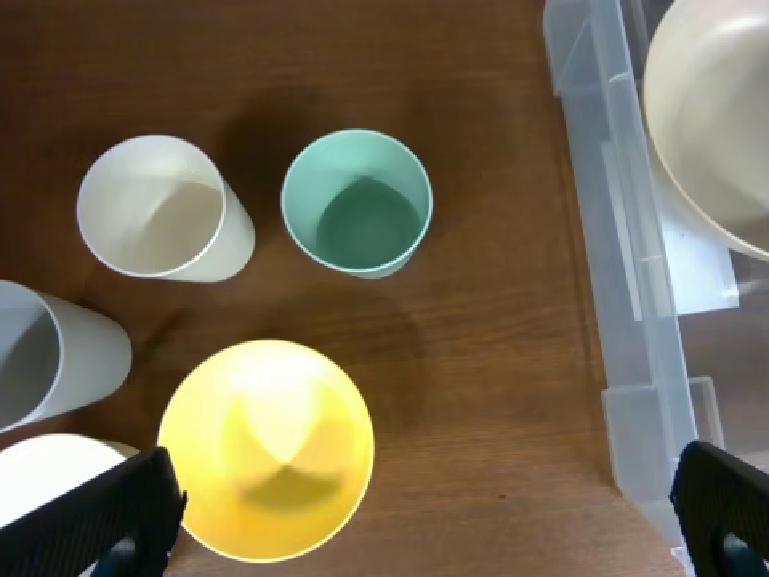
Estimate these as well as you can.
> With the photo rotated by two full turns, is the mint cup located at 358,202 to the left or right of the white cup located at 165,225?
right
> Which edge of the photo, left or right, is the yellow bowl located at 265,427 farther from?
right
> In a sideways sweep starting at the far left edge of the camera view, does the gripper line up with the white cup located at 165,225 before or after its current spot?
before
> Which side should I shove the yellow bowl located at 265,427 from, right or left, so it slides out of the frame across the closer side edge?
right
